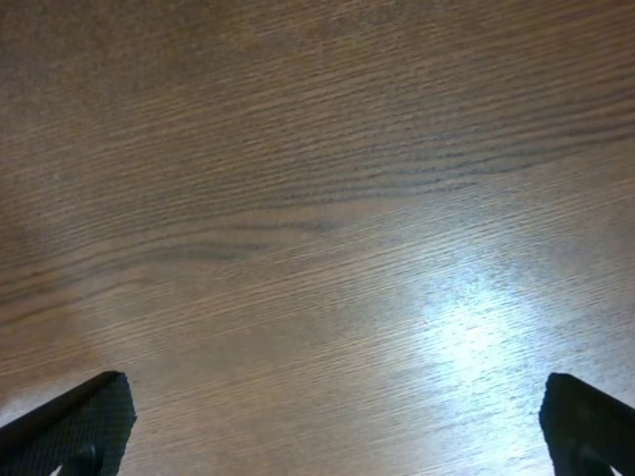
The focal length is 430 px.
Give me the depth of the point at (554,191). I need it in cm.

22.6 cm.

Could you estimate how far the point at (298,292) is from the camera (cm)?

23.3 cm.

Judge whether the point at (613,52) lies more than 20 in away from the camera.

No.

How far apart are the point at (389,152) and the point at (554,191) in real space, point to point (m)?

0.094 m.

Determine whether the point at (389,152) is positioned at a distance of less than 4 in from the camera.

No.

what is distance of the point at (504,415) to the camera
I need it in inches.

10.7 in.

